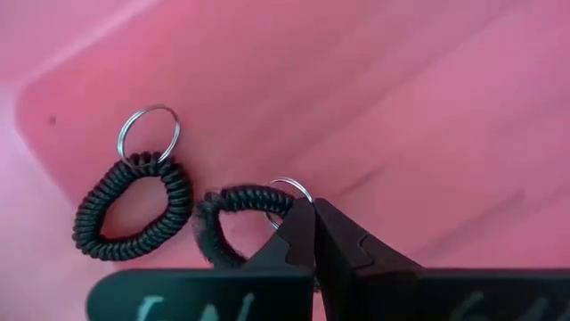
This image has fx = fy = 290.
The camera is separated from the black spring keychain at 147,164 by 11.0 cm.
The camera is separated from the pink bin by 10.4 cm.
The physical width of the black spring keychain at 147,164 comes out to 3.6 cm.
